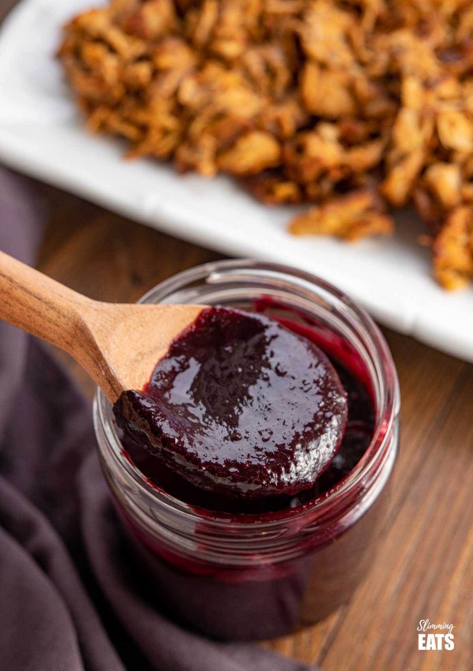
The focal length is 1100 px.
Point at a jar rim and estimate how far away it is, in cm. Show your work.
Position in the image: (313, 503)
Edges: (134, 484), (378, 331)
Size in pixels = √((378 − 134)² + (484 − 331)²) = 288 px
Real size ≈ 6.9 cm
Depth = focal length × real size ÷ size in pixels = 1100 × 6.9 ÷ 288 = 26.4 cm
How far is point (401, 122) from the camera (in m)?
0.35
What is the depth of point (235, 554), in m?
0.25
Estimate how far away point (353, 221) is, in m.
0.35
